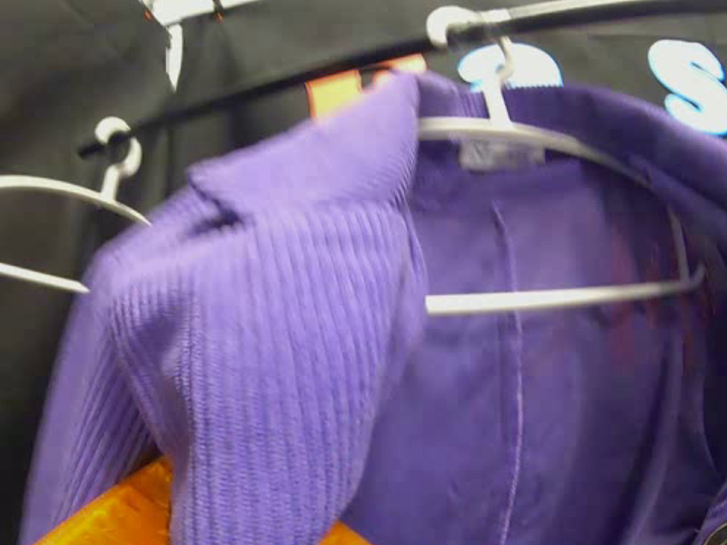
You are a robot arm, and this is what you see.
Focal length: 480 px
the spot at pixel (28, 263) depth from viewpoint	21 in.
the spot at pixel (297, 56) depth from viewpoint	35 in.
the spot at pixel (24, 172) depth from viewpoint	21 in.
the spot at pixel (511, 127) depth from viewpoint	9 in.
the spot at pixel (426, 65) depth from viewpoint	32 in.
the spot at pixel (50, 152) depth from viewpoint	23 in.
